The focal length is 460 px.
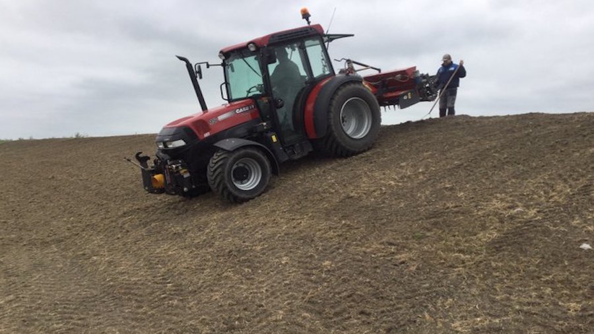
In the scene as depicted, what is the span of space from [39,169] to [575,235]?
12.7m

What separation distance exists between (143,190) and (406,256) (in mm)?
6292

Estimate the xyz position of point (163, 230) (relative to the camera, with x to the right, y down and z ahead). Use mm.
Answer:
(-1826, 861, 6234)

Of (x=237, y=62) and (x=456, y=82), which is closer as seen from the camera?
(x=237, y=62)

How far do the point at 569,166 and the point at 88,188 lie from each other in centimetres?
876

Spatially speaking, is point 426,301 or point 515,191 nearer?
point 426,301

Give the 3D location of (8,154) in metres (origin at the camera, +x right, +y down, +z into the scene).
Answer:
(-10.40, -0.46, 16.47)

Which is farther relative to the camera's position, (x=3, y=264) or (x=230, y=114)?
(x=230, y=114)

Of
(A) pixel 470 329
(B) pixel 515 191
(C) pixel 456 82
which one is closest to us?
(A) pixel 470 329

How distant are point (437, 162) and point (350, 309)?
3.63 m

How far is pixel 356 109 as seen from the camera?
8.07 meters

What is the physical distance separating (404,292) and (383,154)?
4132mm

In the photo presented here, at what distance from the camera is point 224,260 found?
4.72 m

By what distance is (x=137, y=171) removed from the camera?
10789 millimetres

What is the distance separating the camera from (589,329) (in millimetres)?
2926

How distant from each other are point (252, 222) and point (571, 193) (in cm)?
352

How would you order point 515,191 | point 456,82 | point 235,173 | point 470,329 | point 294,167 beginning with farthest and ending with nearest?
point 456,82 → point 294,167 → point 235,173 → point 515,191 → point 470,329

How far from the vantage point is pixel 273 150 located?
7141mm

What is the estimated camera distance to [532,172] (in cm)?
550

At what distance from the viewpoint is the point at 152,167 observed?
7.03 metres

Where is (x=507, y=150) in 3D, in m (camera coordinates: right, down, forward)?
(2.95, -0.23, 6.41)

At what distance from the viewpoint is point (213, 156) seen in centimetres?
646

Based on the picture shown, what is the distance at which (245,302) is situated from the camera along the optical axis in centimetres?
382
